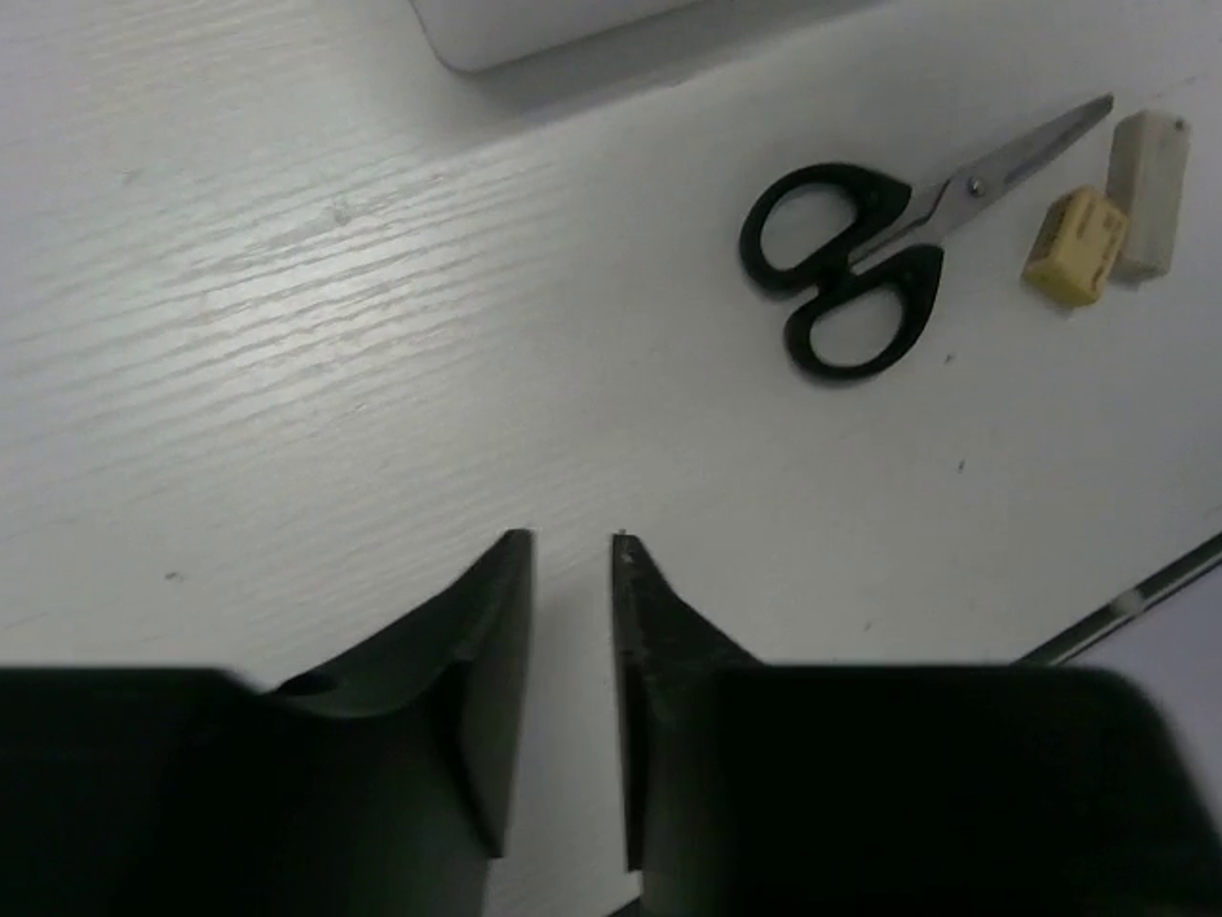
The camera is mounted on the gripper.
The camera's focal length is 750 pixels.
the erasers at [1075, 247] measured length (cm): 4
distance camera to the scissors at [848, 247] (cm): 22
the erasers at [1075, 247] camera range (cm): 24
